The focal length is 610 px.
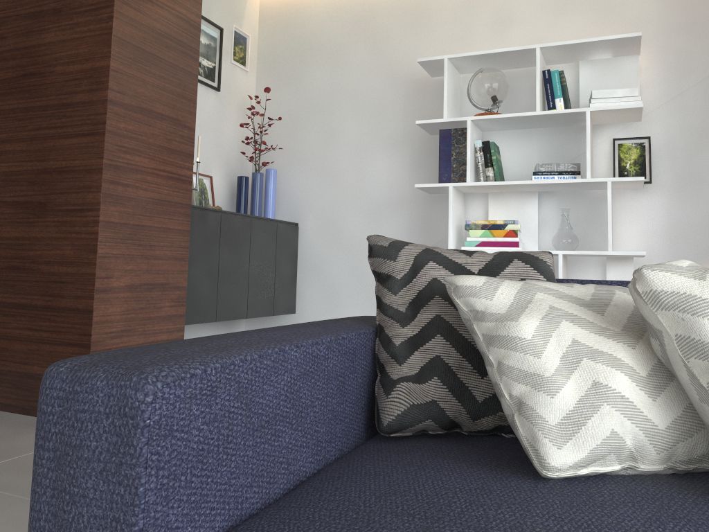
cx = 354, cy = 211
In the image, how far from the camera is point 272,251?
3.67 meters

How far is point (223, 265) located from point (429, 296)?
7.19ft

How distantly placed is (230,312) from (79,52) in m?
1.48

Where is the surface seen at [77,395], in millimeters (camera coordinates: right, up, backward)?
(-303, -202, -669)

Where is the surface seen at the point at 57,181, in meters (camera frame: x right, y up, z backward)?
(-1.23, 0.12, -2.52)

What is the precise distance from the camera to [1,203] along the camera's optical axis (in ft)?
8.68

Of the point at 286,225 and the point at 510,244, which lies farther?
the point at 286,225

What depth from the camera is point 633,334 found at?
102cm

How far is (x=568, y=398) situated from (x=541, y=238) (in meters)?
2.58

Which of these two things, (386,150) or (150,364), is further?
(386,150)

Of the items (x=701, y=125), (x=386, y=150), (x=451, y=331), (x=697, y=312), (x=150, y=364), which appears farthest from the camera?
(x=386, y=150)

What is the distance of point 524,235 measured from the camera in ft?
11.1

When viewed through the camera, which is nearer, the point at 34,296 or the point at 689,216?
the point at 34,296

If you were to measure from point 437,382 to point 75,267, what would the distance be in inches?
72.0

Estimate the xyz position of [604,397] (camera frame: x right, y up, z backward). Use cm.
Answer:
(37, -28, -91)

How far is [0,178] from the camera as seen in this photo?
105 inches

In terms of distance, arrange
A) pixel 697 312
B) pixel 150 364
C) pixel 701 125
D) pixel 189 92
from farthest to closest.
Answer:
pixel 701 125 > pixel 189 92 > pixel 697 312 > pixel 150 364

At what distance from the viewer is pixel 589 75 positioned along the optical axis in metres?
3.34

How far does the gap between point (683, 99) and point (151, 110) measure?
2.65 meters

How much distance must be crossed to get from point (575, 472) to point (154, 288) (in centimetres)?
218

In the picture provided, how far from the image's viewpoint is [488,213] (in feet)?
11.4

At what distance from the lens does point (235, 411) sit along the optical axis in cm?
77

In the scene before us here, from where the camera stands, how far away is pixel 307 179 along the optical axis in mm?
4014
